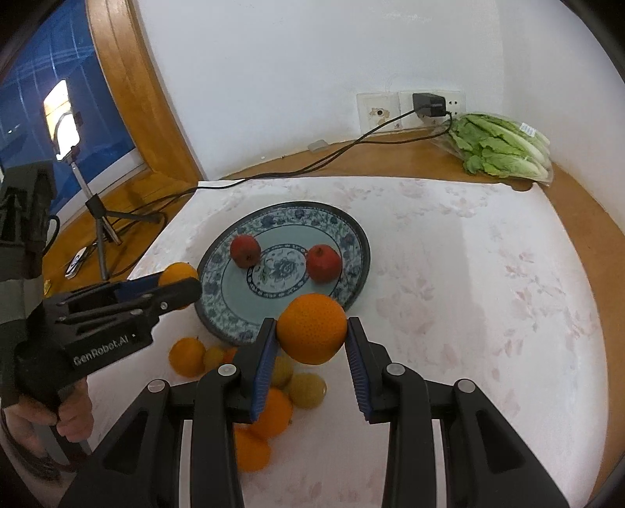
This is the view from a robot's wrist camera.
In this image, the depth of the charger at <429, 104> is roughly 32.3 centimeters.
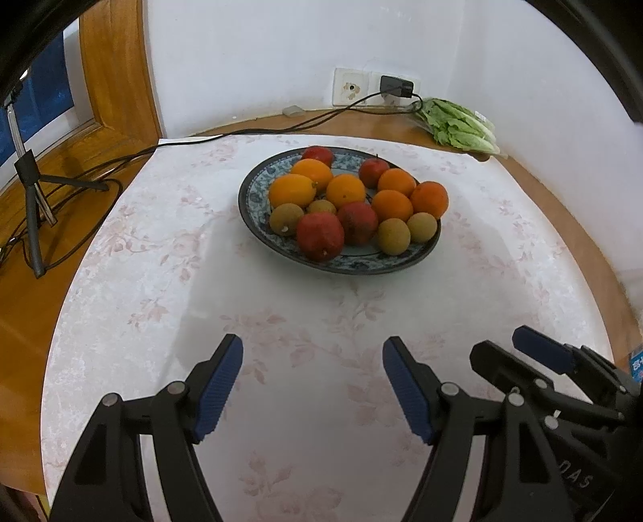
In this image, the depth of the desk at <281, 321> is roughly 14.8 centimeters.
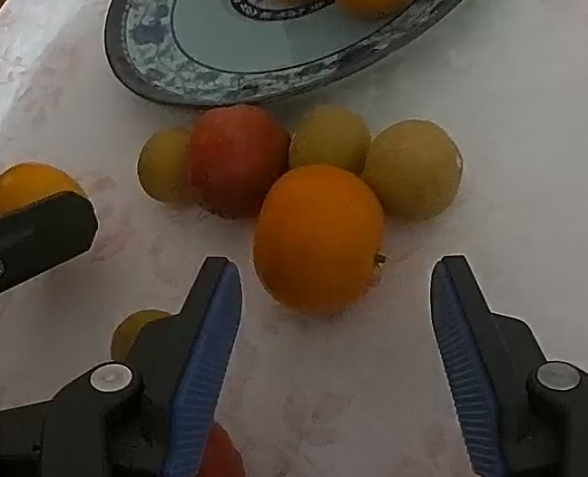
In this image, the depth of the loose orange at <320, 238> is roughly 12.3 centimeters.
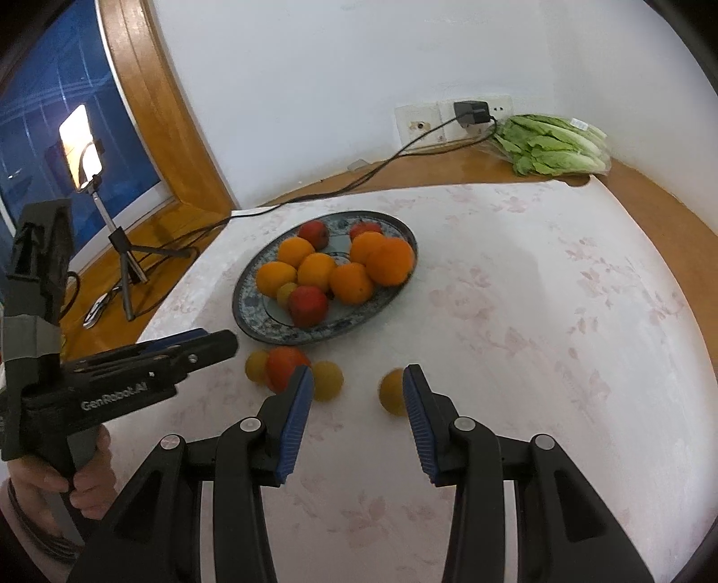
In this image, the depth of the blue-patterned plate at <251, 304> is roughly 24.3 centimeters.
